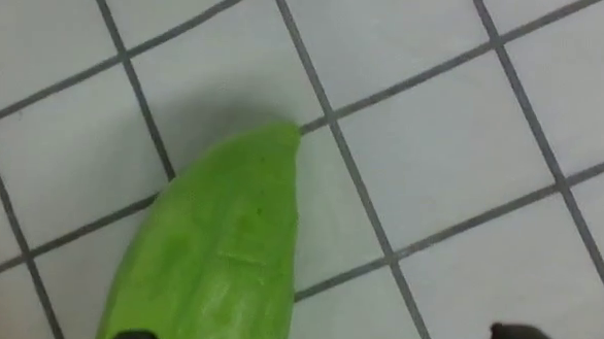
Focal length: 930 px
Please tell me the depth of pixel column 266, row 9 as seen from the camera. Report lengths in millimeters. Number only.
252
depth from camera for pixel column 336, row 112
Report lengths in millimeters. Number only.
248
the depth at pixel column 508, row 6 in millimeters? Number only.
242
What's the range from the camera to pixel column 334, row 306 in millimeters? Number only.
247
